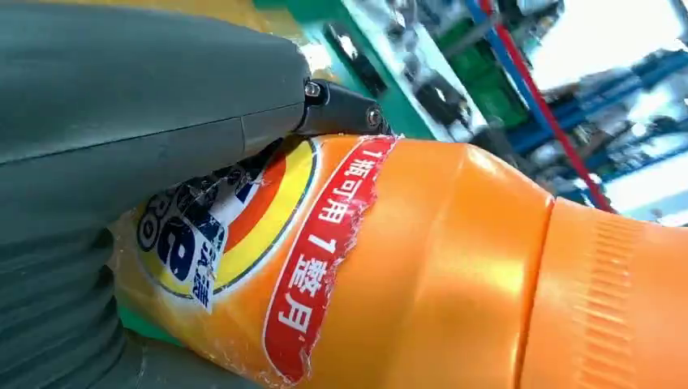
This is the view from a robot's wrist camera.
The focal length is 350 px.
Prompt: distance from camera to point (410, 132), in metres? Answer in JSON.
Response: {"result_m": 0.718}

